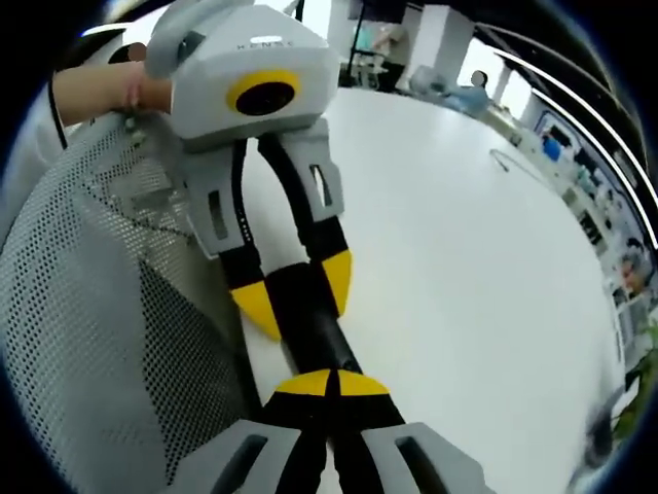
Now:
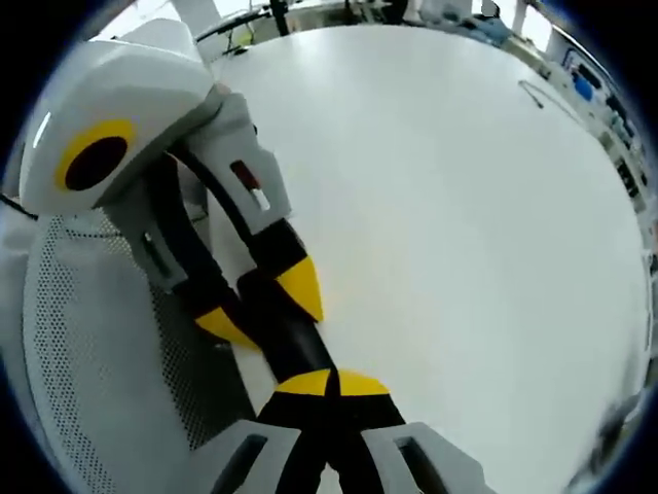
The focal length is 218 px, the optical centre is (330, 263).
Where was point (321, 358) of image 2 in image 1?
[344, 350]
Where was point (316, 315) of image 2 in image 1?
[340, 309]
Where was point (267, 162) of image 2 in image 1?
[335, 172]
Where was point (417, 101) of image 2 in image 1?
[408, 164]
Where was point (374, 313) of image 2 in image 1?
[380, 316]
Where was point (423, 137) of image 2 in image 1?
[411, 192]
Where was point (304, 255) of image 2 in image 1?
[346, 248]
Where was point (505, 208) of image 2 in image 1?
[474, 247]
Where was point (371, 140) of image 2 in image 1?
[373, 189]
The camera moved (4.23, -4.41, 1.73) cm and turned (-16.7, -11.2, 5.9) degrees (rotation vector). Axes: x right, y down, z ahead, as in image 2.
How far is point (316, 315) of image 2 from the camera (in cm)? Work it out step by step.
Match in image 1: (340, 309)
Lens distortion: small
With the camera's turn undone = (340, 309) rotated by (16.7, 11.2, -5.9) degrees = (385, 242)
Shift in y = 242 - 315 = -73 px
Pixels from centre = 242 - 263 = -21 px
Depth = (focal length * move down - pixels from centre * move ahead) / shift = (218 * (-4.41) - (-21) * 1.73) / (-73) = (-961.38 - (-36.33)) / (-73) = -925.05 / (-73) = 12.7 cm
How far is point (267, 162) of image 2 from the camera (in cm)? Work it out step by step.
Match in image 1: (335, 172)
Lens distortion: too large to triangulate
Estimated depth ~ 7.8 cm
